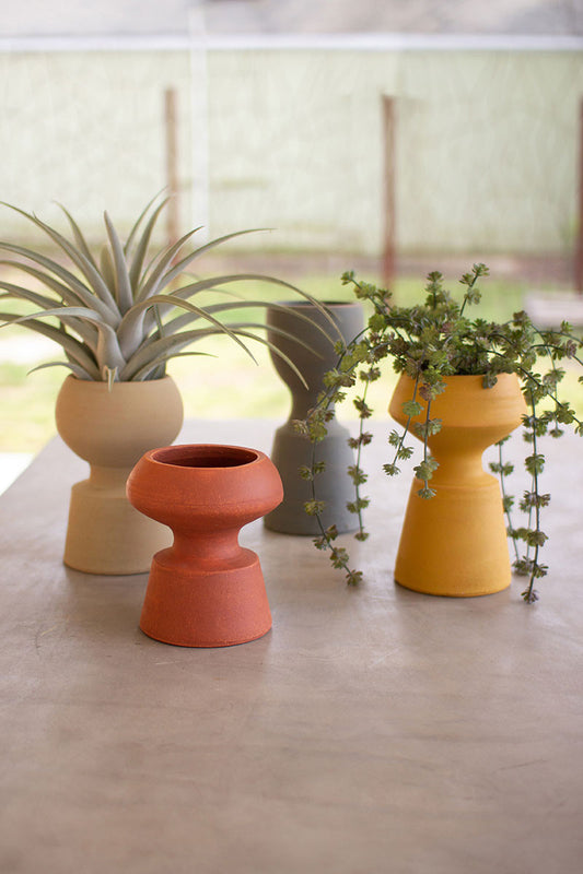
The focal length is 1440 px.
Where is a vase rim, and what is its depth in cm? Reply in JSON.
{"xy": [205, 456], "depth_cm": 136.0}
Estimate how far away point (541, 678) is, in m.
1.226
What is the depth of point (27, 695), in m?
1.191
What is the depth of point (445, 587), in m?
1.393
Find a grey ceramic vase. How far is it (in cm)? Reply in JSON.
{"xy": [302, 403], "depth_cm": 159.8}
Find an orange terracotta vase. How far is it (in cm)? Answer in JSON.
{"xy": [463, 492], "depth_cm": 138.0}
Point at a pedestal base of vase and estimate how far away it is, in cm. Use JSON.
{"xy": [206, 602], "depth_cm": 127.5}
